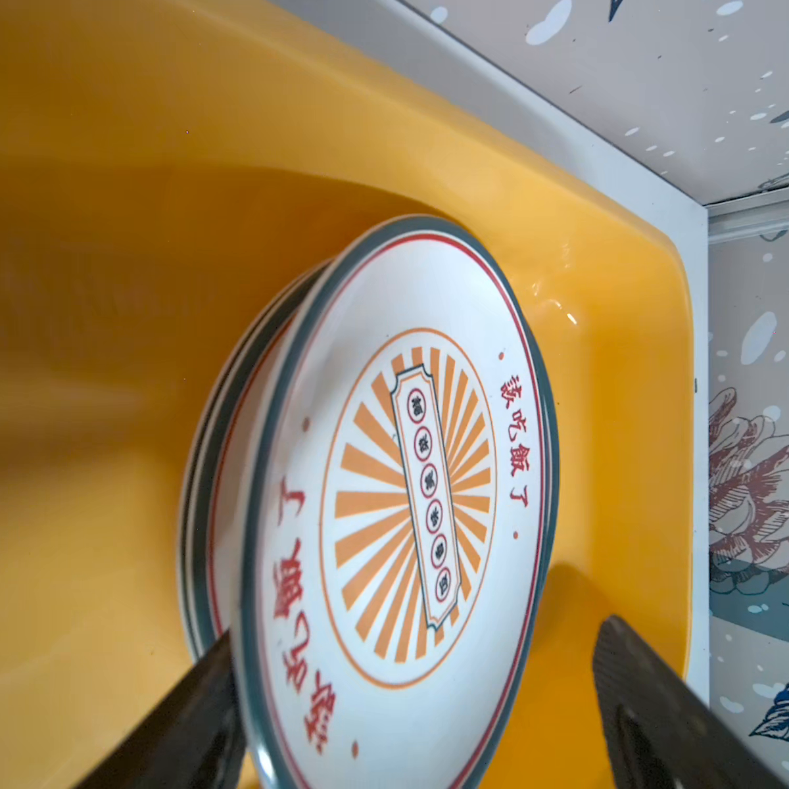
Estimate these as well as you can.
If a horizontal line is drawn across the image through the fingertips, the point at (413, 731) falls below it.
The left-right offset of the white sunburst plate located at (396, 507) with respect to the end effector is 0.8 cm to the left.
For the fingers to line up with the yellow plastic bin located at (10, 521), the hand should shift 9.7 cm to the left.
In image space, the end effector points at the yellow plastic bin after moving up.
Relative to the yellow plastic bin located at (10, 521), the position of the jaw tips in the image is lower.
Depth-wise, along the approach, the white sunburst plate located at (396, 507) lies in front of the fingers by 4.6 cm.
